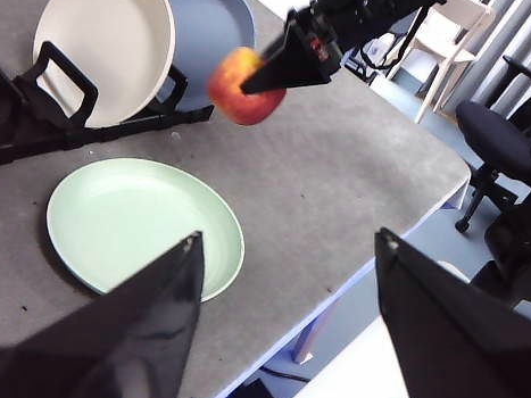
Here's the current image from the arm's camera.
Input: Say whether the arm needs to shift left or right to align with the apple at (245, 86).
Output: left
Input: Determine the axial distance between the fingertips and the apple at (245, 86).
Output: about 14.1 inches
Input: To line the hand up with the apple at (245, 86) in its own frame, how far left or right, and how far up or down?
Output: left by 1.7 inches; down by 1.9 inches
